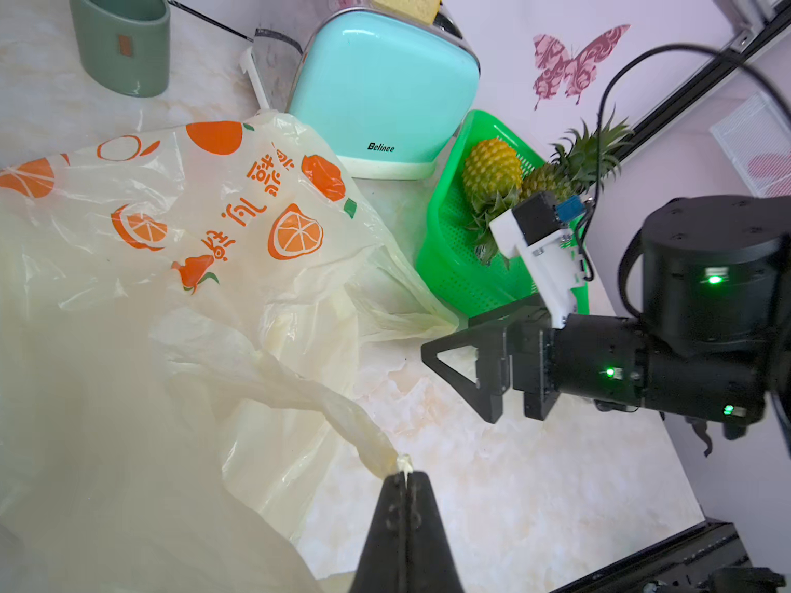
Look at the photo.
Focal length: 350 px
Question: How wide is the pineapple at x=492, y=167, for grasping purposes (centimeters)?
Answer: 10.1 cm

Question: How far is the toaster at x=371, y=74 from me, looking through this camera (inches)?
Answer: 14.8 in

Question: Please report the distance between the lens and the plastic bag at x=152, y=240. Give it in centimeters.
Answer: 28.7 cm

